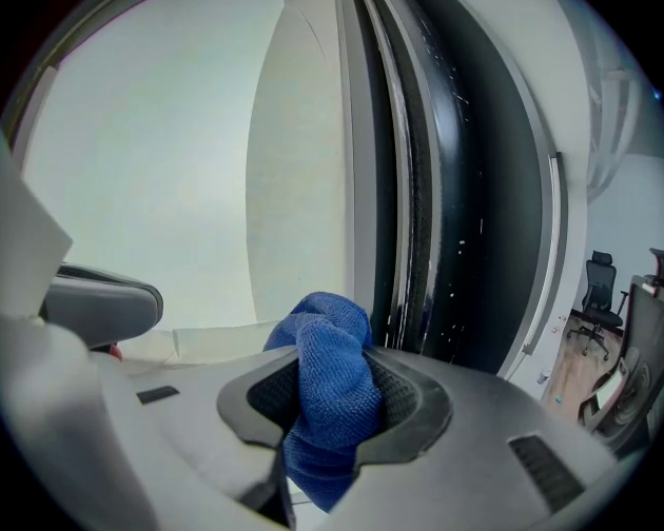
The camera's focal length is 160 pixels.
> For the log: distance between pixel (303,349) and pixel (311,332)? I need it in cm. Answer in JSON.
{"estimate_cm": 1.1}
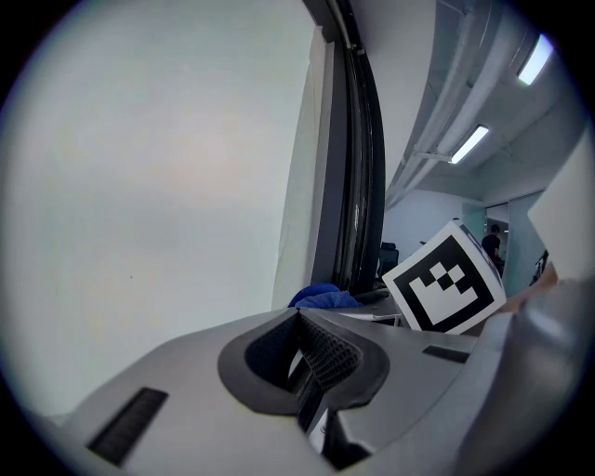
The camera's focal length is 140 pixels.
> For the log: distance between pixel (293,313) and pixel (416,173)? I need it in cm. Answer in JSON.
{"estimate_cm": 217.1}
